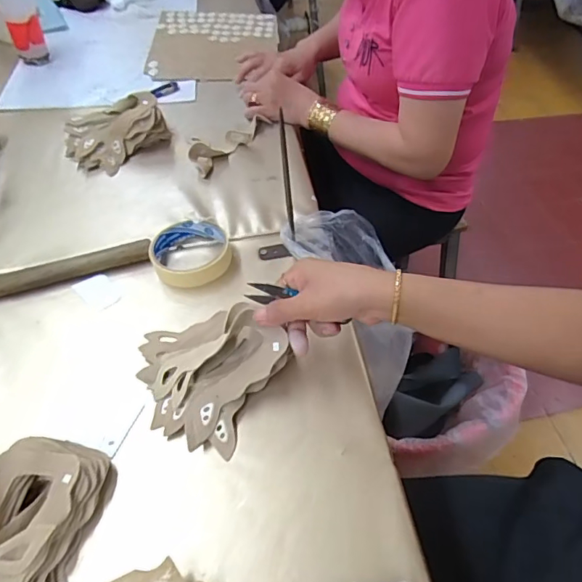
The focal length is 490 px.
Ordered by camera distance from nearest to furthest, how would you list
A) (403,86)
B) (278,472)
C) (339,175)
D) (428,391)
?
(278,472)
(403,86)
(339,175)
(428,391)

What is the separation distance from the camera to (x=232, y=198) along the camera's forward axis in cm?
64.7

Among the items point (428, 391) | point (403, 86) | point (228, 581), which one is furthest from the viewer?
point (428, 391)

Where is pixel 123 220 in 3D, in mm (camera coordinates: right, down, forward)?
(-207, -91, 657)

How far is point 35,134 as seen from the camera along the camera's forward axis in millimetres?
760

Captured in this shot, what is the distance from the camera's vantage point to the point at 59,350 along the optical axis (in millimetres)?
514

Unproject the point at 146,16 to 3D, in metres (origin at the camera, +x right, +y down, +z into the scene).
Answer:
(-0.291, -0.573, 1.054)

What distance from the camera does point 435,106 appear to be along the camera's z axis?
0.62 meters

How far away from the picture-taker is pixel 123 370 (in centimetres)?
49.3

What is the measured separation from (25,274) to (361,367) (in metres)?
0.37

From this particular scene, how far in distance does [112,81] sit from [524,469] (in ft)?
3.80

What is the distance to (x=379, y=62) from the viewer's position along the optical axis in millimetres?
666

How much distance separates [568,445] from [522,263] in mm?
733

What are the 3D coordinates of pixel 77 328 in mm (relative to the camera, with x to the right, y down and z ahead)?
(-209, 36, 529)

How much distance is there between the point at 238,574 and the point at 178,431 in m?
0.12

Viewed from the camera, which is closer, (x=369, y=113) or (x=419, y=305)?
(x=419, y=305)

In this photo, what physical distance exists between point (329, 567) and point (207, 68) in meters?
0.89

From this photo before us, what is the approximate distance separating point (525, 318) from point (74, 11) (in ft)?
3.63

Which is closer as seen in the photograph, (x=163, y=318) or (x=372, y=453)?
(x=372, y=453)

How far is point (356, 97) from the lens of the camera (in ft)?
2.49

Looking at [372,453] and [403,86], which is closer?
[372,453]

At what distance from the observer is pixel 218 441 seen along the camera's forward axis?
1.429 ft

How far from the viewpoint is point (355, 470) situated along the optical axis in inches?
16.09
